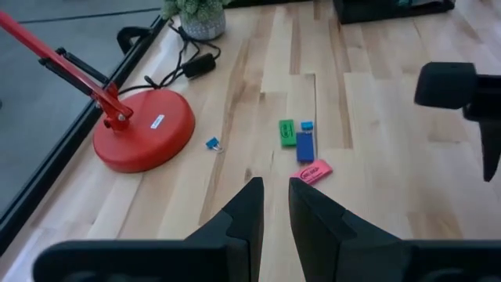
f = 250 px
Which way do you tap the small blue clip seen at <213, 145>, left or right in this view, to close the gap between it and the pink eraser seen at <313, 171>? Right
Cropping steadily from the right border, which object starts losing pixels first: the small blue clip seen at <213, 145> or the pink eraser seen at <313, 171>? The pink eraser
